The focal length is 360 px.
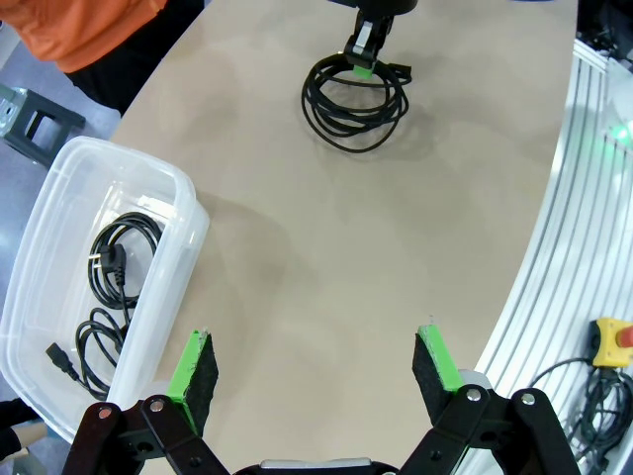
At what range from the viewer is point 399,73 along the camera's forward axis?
0.431 metres

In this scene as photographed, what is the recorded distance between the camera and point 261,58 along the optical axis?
47.2 centimetres

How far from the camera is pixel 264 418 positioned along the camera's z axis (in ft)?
1.273

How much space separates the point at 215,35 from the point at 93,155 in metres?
0.281

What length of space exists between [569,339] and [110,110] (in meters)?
2.012

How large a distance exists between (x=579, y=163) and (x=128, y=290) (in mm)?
784

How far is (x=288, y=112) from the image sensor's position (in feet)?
1.480

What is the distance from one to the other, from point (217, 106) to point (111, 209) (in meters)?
0.207

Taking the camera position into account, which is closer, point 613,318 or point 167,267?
point 167,267

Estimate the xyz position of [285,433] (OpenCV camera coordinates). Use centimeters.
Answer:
(-3.5, 22.4, 38.2)

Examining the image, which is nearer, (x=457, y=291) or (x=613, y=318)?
(x=457, y=291)

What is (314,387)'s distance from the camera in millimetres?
388

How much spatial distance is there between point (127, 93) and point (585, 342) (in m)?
1.133

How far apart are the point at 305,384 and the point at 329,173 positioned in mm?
251

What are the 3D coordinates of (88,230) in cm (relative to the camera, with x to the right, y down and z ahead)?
(-31.8, -1.9, 43.3)

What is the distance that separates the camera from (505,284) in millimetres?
384

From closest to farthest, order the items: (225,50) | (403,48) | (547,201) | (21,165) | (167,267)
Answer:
1. (167,267)
2. (403,48)
3. (225,50)
4. (547,201)
5. (21,165)

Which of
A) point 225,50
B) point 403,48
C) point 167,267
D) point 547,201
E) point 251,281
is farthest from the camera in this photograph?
point 547,201

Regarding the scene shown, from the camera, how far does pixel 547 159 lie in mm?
402

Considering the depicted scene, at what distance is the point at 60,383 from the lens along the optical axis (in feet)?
1.279

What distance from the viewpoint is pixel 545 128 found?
40.9 cm

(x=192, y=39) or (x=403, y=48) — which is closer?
(x=403, y=48)

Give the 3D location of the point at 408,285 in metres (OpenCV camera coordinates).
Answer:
(0.107, 0.047, 0.397)
